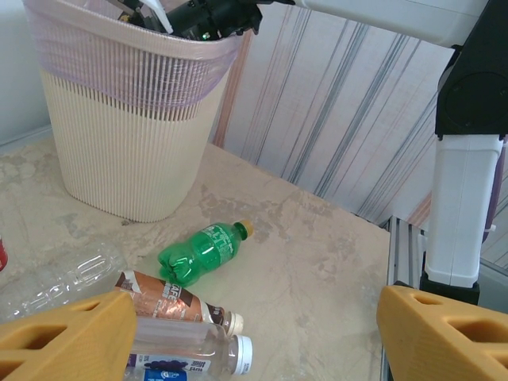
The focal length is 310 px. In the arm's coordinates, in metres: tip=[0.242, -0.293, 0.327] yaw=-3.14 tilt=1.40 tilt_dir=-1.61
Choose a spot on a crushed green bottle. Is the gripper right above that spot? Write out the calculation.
Crushed green bottle: pixel (202, 250)
Spot straight below the gripper: below the image
Error right in the image ~ -0.005 m
Error up in the image ~ 0.241 m
Image right, in the arm's axes = (cos(yaw), sin(yaw)) = (cos(-3.14), sin(-3.14)) = (-1.000, -0.002)
Image up, in the arm's axes = (-sin(yaw), cos(yaw)) = (0.002, -1.000)
Move = error right * image right + error up * image up = -0.005 * (-1.000, -0.002) + 0.241 * (0.002, -1.000) = (0.005, -0.241) m
New position = tip + move = (0.242, -0.293) + (0.005, -0.241) = (0.247, -0.534) m
Distance to move = sqrt(0.005**2 + (-0.241)**2) = 0.241 m
Lined up (within 0.02 m)? 0.241 >= 0.02, so no
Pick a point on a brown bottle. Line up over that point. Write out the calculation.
Brown bottle: pixel (171, 298)
Spot straight below the gripper: below the image
Error right in the image ~ -0.032 m
Error up in the image ~ 0.160 m
Image right, in the arm's axes = (cos(yaw), sin(yaw)) = (cos(-3.14), sin(-3.14)) = (-1.000, -0.002)
Image up, in the arm's axes = (-sin(yaw), cos(yaw)) = (0.002, -1.000)
Move = error right * image right + error up * image up = -0.032 * (-1.000, -0.002) + 0.160 * (0.002, -1.000) = (0.032, -0.160) m
New position = tip + move = (0.242, -0.293) + (0.032, -0.160) = (0.274, -0.453) m
Distance to move = sqrt(0.032**2 + (-0.160)**2) = 0.163 m
Lined up before moving (within 0.02 m)? 0.163 >= 0.02, so no
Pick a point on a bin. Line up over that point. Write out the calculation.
Bin: pixel (119, 151)
Spot straight below the gripper: below the image
Error right in the image ~ -0.141 m
Error up in the image ~ 0.303 m
Image right, in the arm's axes = (cos(yaw), sin(yaw)) = (cos(-3.14), sin(-3.14)) = (-1.000, -0.002)
Image up, in the arm's axes = (-sin(yaw), cos(yaw)) = (0.002, -1.000)
Move = error right * image right + error up * image up = -0.141 * (-1.000, -0.002) + 0.303 * (0.002, -1.000) = (0.142, -0.303) m
New position = tip + move = (0.242, -0.293) + (0.142, -0.303) = (0.384, -0.596) m
Distance to move = sqrt(0.142**2 + (-0.303)**2) = 0.335 m
Lined up before moving (within 0.02 m)? 0.335 >= 0.02, so no
